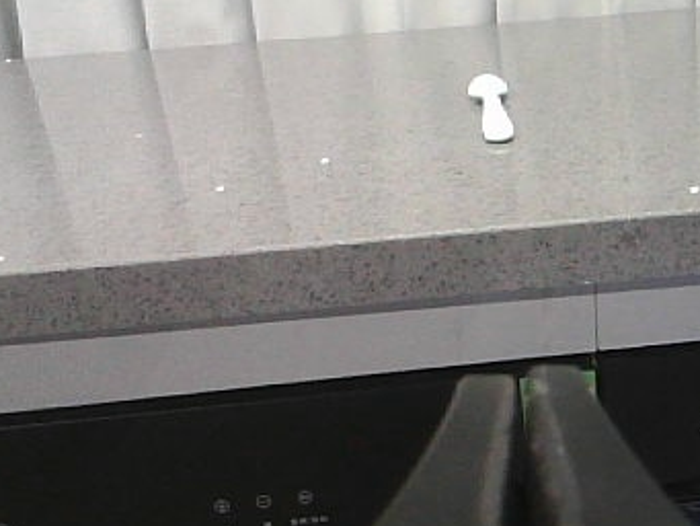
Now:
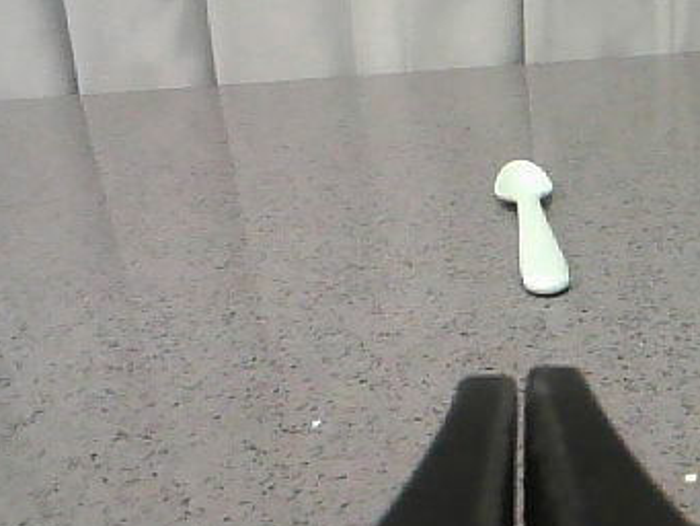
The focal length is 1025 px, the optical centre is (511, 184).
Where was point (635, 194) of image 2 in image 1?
[565, 95]
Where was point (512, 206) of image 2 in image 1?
[479, 101]
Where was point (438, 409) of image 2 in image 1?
[430, 189]
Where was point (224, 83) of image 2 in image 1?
[262, 39]
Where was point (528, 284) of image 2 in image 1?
[487, 137]
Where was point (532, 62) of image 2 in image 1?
[502, 22]
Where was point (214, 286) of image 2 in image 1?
[281, 145]
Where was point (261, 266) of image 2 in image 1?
[311, 135]
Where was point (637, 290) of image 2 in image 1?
[556, 139]
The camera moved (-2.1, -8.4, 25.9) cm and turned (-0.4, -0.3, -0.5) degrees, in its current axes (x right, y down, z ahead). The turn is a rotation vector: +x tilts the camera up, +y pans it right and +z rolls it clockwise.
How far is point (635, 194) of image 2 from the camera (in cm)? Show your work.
Match in image 1: (565, 95)
Lens distortion: small
Without the rotation = (565, 95) rotated by (0.4, 0.3, 0.5) degrees = (571, 88)
Shift in y = 88 - 194 = -106 px
Pixels from centre = 88 - 184 = -96 px
Depth = (focal length · move down - pixels from centre · move ahead) / shift = (1025 · (-8.4) - (-96) · 25.9) / (-106) = (-8610 - (-2486.4)) / (-106) = -6123.6 / (-106) = 57.8 cm
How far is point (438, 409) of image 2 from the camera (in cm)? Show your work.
Match in image 1: (430, 189)
Lens distortion: small
Without the rotation = (430, 189) rotated by (0.4, 0.3, 0.5) degrees = (435, 181)
Shift in y = 181 - 409 = -228 px
Pixels from centre = 181 - 184 = -3 px
Depth = (focal length · move down - pixels from centre · move ahead) / shift = (1025 · (-8.4) - (-3) · 25.9) / (-228) = (-8610 - (-77.7)) / (-228) = -8532.3 / (-228) = 37.4 cm
